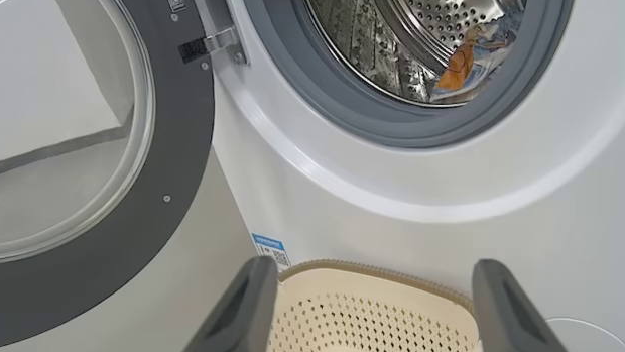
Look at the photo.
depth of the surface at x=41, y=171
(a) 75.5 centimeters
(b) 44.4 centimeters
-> b
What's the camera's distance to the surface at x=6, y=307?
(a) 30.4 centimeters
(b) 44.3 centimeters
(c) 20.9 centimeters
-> b
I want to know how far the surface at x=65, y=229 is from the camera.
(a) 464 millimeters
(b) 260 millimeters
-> a
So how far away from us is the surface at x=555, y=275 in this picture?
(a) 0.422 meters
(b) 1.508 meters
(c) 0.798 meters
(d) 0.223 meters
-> a
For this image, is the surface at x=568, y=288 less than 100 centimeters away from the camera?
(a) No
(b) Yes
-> b
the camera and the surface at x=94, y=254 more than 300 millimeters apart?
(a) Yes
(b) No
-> a
